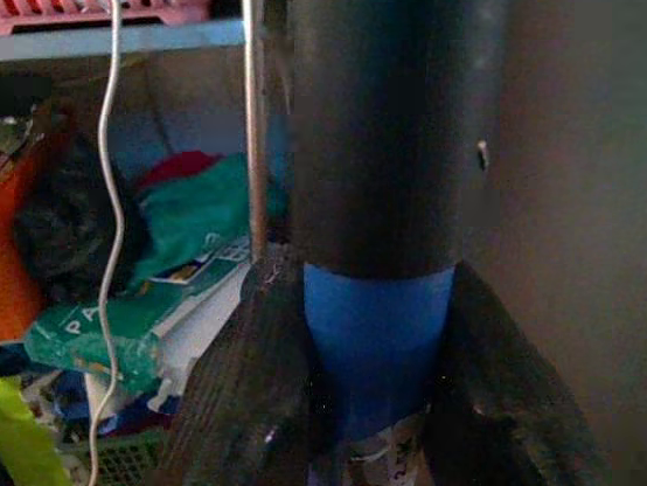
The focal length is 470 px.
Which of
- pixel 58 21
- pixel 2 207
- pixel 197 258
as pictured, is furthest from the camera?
pixel 197 258

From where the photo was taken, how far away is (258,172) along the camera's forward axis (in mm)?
529

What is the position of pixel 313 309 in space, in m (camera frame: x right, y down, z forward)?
(-0.001, 0.009, 0.065)

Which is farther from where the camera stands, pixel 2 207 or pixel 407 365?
pixel 2 207

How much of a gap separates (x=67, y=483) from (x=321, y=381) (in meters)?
0.930

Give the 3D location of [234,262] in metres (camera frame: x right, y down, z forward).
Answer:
(-0.124, 0.027, 0.655)

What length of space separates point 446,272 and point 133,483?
886 mm

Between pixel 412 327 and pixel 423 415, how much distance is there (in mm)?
21

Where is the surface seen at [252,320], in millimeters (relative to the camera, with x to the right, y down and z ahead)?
(-10, 11, 66)

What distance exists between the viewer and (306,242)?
61 mm

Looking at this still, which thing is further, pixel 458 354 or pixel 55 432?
pixel 55 432

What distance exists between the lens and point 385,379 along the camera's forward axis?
0.221 ft

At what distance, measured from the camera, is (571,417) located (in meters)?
0.060

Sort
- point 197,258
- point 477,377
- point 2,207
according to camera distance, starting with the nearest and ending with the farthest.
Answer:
point 477,377 < point 2,207 < point 197,258

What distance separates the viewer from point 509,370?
0.063 m

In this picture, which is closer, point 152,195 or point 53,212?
point 53,212

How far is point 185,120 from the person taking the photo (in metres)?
0.833

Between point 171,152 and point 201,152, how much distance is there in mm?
58

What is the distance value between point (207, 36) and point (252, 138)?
0.110 metres

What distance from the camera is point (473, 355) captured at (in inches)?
2.58

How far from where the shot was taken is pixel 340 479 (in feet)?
0.267

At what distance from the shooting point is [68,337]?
560 mm

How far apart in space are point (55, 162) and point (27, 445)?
17.94 inches
